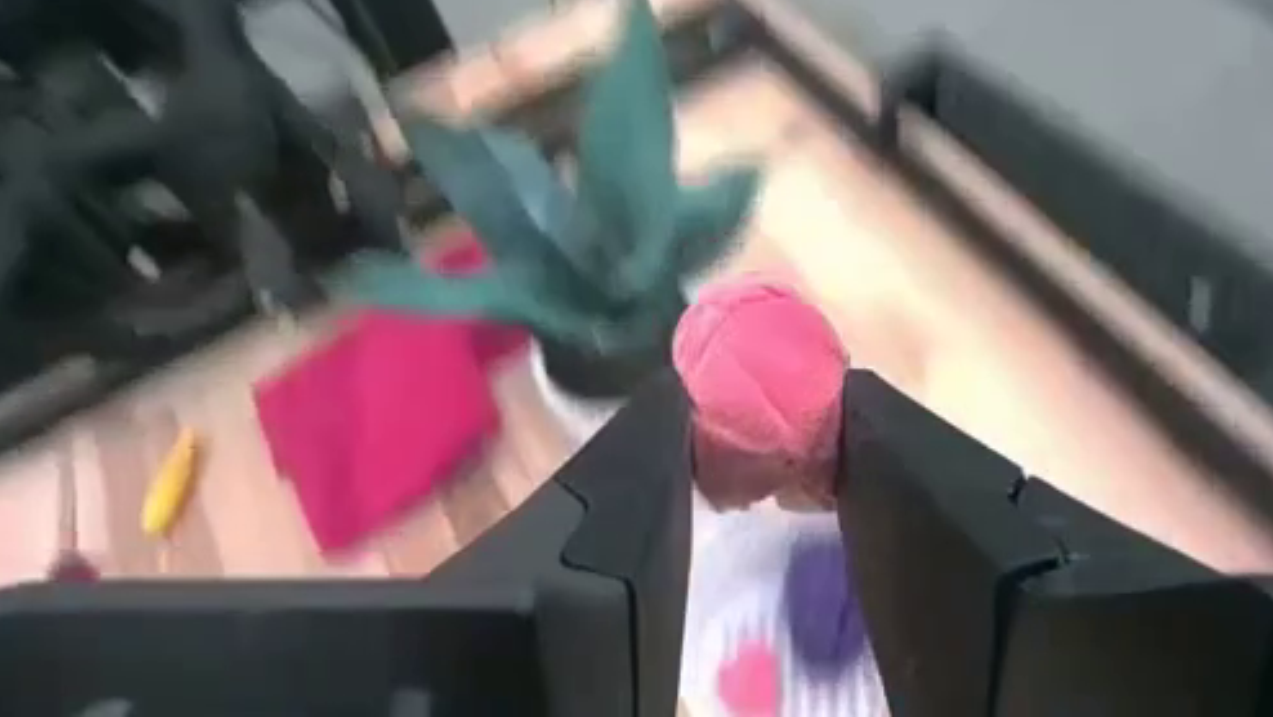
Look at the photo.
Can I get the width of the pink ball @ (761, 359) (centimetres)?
2 cm
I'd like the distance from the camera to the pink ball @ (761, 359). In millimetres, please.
102 mm
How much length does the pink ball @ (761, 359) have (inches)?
1 in
